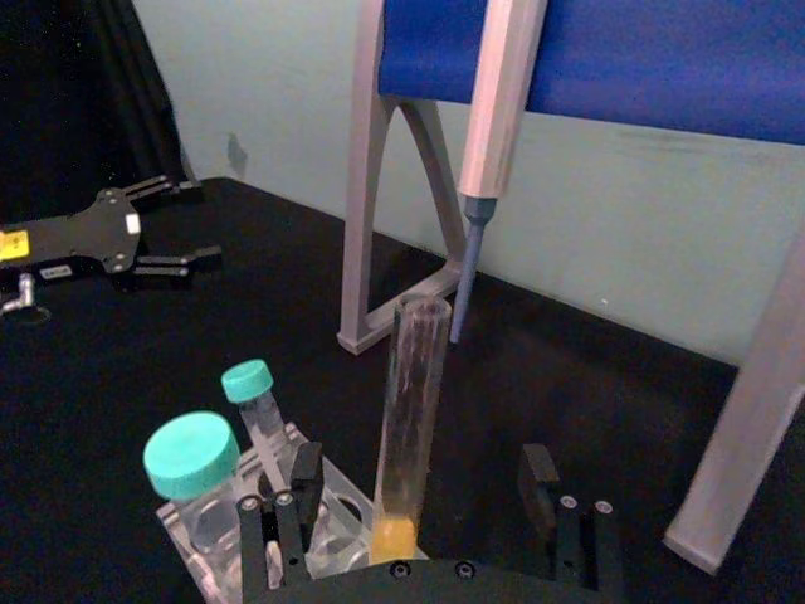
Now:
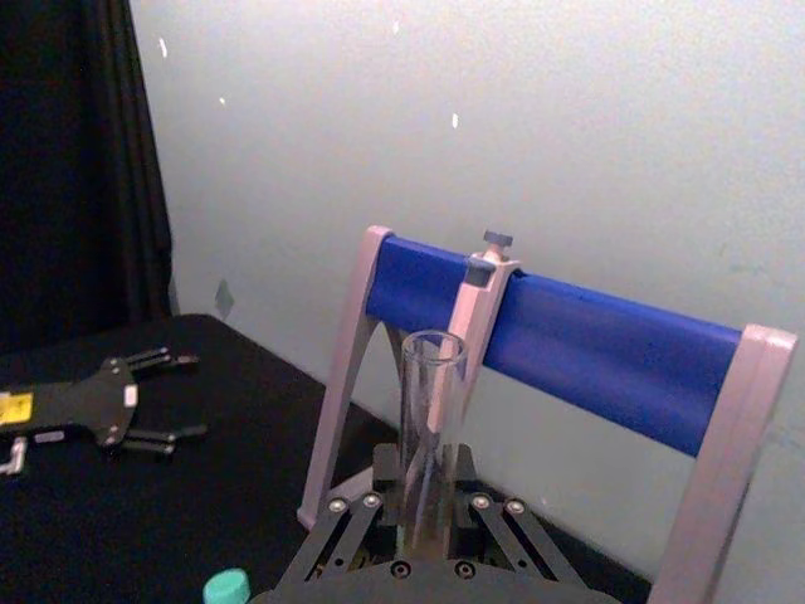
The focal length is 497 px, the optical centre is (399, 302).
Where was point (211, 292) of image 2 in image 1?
[223, 151]
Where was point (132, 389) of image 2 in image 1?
[134, 217]
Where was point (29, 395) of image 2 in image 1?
[24, 232]
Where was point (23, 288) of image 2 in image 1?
[31, 171]
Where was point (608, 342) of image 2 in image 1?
[698, 22]
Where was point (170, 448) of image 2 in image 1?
[184, 271]
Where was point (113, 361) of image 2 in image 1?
[109, 192]
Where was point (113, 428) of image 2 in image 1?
[120, 256]
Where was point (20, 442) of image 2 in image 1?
[26, 278]
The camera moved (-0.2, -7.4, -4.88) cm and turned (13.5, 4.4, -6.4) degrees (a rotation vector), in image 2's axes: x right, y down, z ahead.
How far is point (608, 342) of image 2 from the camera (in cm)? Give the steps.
In image 1: (698, 22)
Lens distortion: small
Corrected for the turn = (698, 22) rotated by (-13.5, -4.4, 6.4) degrees = (645, 196)
Disparity in y = 196 − 342 = -146 px
Pixels from centre = 196 − 302 = -106 px
Depth = (focal length × move down − pixels from centre × move ahead) / disparity = (497 × (-7.4) − (-106) × (-4.88)) / (-146) = (-3677.8 − 517.28) / (-146) = -4195.08 / (-146) = 28.7 cm
